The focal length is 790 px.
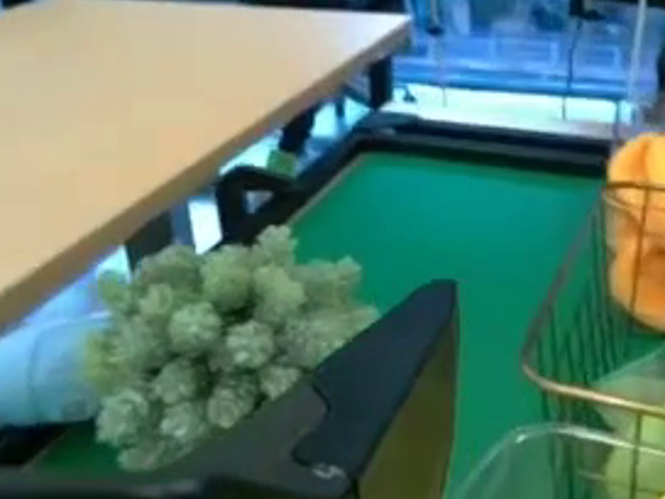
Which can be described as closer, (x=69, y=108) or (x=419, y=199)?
(x=419, y=199)

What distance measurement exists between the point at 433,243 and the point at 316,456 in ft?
2.09

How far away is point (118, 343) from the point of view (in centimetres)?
38.6

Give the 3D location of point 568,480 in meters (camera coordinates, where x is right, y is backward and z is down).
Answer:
(0.108, -0.358, 0.106)

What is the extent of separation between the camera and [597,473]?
346mm

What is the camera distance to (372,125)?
2.979ft

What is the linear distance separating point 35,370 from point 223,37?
0.91 meters

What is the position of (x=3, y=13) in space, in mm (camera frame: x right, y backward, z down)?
(-576, -1501, -425)

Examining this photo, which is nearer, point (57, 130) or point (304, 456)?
point (304, 456)

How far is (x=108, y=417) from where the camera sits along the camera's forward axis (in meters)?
0.37

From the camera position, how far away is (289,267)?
41.3 cm

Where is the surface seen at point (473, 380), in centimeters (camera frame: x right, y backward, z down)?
(9.5, -52.7, 8.7)

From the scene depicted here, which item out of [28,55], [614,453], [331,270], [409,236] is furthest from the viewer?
[28,55]

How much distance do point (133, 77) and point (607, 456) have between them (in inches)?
36.82

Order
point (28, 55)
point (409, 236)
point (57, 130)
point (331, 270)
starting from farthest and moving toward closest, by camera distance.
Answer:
point (28, 55), point (57, 130), point (409, 236), point (331, 270)

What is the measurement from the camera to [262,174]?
0.76 m

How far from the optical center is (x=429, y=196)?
2.531 ft

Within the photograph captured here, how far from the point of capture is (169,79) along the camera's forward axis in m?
1.10

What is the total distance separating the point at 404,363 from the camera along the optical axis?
0.08 metres

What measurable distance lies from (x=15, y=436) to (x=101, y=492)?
50.0cm

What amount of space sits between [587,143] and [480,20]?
2.78 metres

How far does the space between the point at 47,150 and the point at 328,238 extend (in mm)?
349

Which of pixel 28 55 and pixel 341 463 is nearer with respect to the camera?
pixel 341 463
